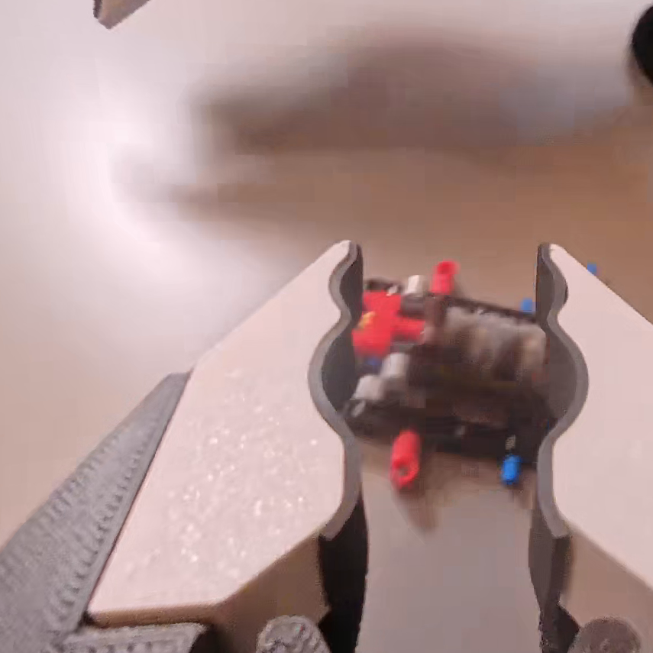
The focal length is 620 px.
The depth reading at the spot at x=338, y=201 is 26.2 centimetres.
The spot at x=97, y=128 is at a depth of 29.5 centimetres.
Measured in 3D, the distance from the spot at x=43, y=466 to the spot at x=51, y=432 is 1.1 centimetres.
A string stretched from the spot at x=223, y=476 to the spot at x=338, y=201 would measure 19.5 centimetres.
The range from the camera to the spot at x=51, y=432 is 20.7 centimetres.
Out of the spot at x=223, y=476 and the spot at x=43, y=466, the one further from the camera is the spot at x=43, y=466.
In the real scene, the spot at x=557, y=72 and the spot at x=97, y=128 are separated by 23.1 centimetres, point to point.
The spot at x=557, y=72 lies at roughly 31.6 centimetres from the camera.
